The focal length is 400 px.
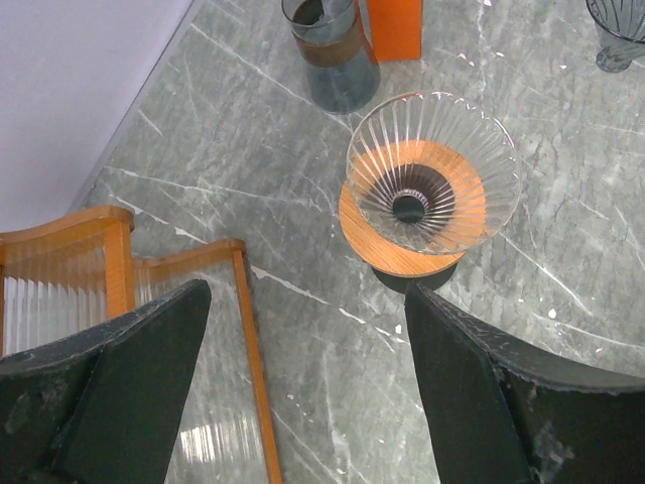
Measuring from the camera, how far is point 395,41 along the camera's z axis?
44.5 centimetres

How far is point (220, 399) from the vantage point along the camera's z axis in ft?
1.369

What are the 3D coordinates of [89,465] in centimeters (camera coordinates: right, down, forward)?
(-4.6, 4.4, 7.7)

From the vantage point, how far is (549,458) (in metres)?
0.063

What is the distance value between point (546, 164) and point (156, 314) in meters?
0.413

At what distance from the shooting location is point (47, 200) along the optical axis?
528 mm

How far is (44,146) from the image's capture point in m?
0.499

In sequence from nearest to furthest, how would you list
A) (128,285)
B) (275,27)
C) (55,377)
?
1. (55,377)
2. (128,285)
3. (275,27)

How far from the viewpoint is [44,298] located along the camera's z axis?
32.8cm

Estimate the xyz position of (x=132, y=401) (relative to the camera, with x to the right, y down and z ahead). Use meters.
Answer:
(-0.045, 0.037, 0.093)

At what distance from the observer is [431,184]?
0.276 metres

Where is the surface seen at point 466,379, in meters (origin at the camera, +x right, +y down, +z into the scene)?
(0.035, 0.033, 0.095)

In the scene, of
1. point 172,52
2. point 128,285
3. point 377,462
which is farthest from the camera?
point 172,52

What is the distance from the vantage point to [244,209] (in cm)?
47.1

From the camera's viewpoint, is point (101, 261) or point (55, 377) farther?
point (101, 261)

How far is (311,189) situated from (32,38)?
0.360m

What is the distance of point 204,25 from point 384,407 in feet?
1.836

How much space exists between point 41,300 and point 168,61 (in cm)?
39.3

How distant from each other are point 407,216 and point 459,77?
25.8 centimetres

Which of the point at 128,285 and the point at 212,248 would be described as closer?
the point at 128,285

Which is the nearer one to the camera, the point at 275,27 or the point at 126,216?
the point at 126,216

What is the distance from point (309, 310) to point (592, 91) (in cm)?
37.4

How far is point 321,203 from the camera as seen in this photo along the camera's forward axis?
0.449m
